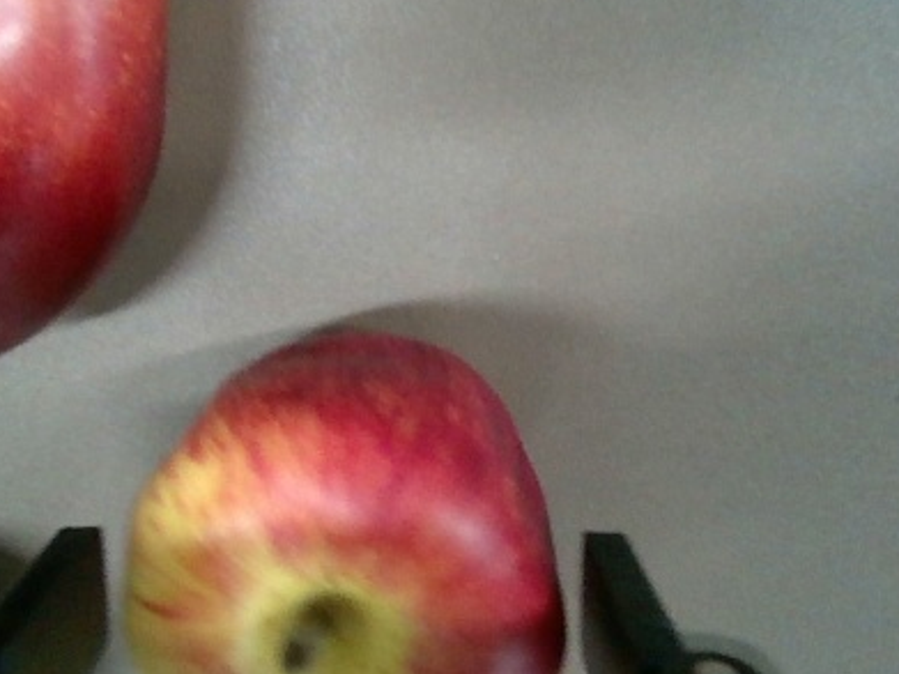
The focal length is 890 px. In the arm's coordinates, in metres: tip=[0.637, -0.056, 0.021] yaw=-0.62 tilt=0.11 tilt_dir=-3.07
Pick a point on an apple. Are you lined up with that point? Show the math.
Apple: at (348, 594)
Where the gripper would land: (342, 588)
Error right in the image ≈ 0.007 m
Error up in the image ≈ 0.021 m
Image right, in the arm's axes = (cos(yaw), sin(yaw)) = (cos(-0.62), sin(-0.62)) = (0.814, -0.581)
Image up, in the arm's axes = (-sin(yaw), cos(yaw)) = (0.581, 0.814)
Move = error right × image right + error up × image up = 0.007 × (0.814, -0.581) + 0.021 × (0.581, 0.814) = (0.018, 0.013) m
Goal = tip + move = (0.637, -0.056) + (0.018, 0.013) = (0.655, -0.043) m
Distance to move = √(0.018² + 0.013²) = 0.022 m
Lined up (within 0.02 m)? 0.022 ≥ 0.02, so no
